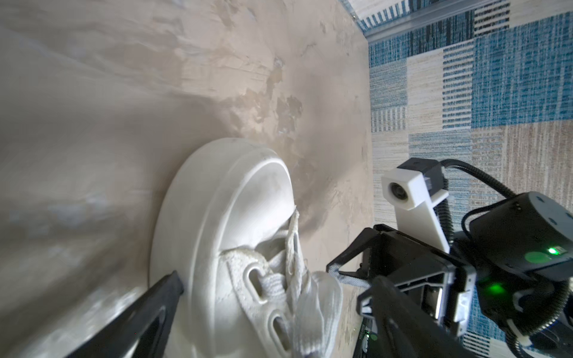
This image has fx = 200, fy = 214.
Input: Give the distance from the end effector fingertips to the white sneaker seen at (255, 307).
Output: 17 mm
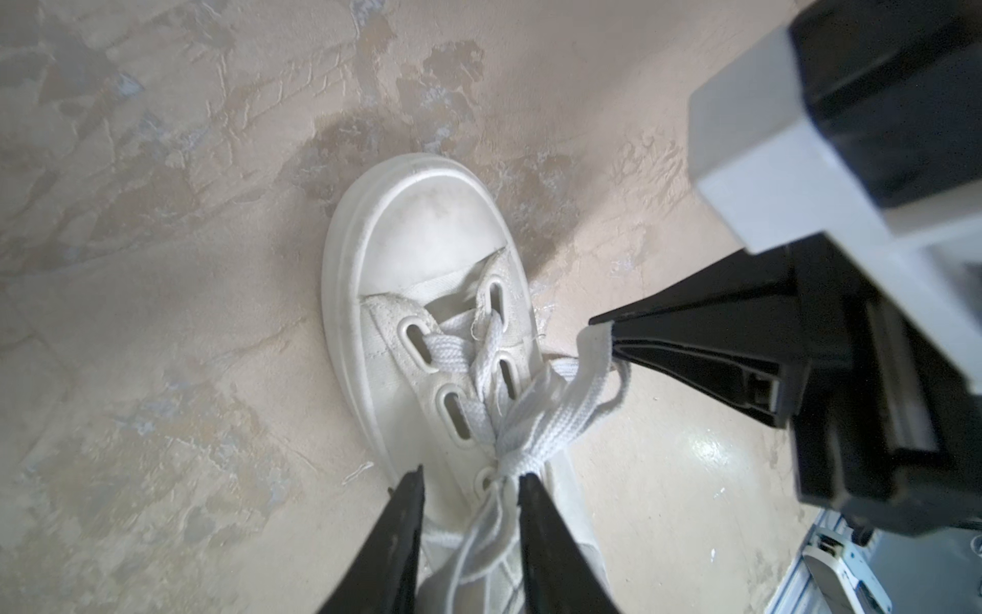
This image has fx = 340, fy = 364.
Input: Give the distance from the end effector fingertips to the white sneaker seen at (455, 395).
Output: 45 mm
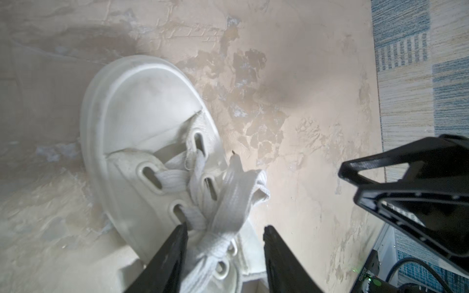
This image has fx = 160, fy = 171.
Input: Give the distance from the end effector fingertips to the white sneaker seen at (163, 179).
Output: 49 mm
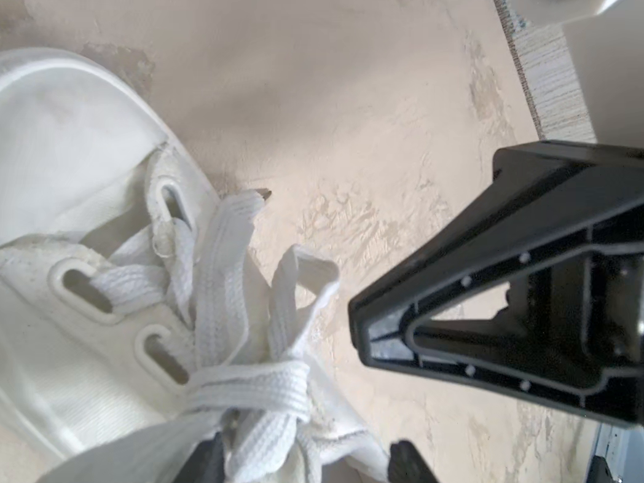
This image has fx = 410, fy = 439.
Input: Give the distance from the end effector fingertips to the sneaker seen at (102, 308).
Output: 75 mm
